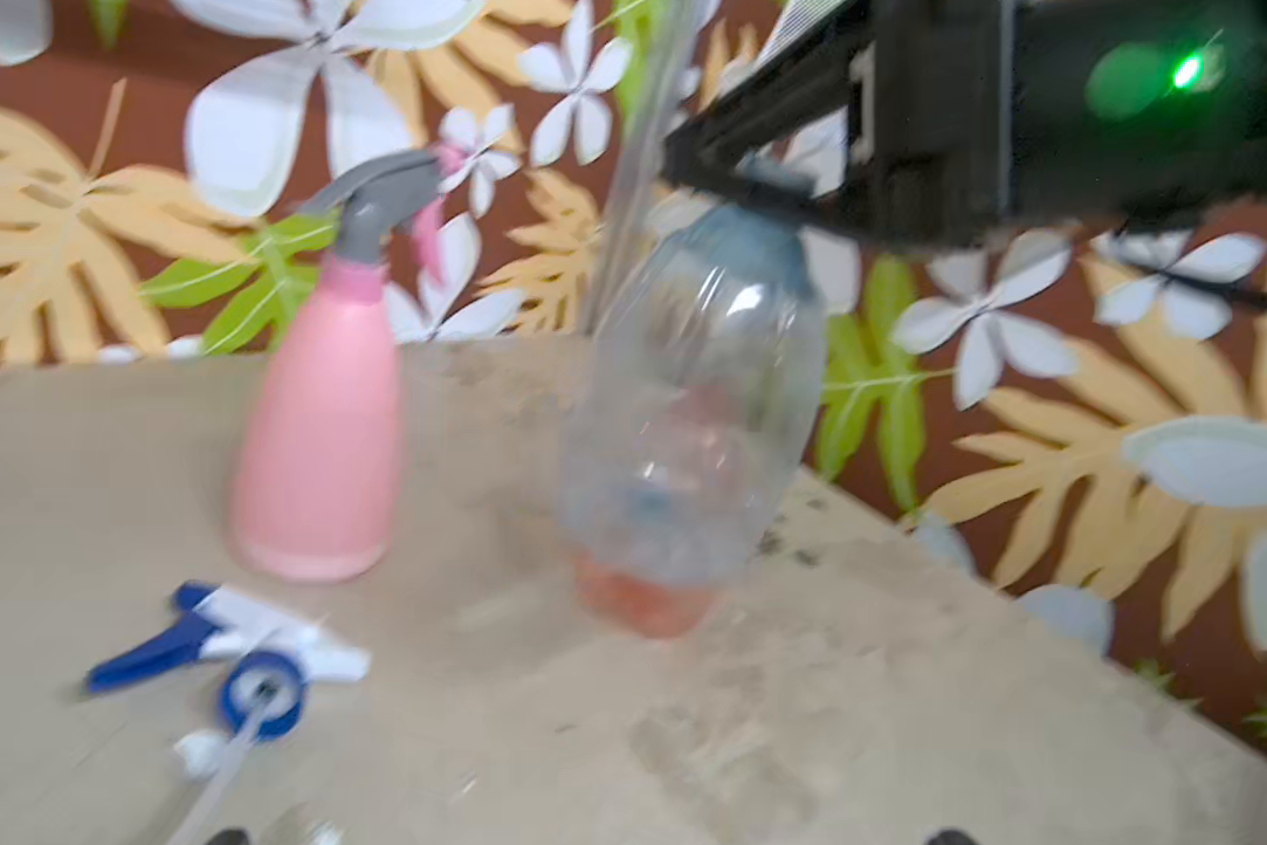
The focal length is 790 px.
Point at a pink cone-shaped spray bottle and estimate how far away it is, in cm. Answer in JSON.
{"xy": [318, 467], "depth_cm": 37.8}
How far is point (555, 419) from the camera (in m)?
0.661
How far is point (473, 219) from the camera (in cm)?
75.3
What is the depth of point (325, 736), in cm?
32.5
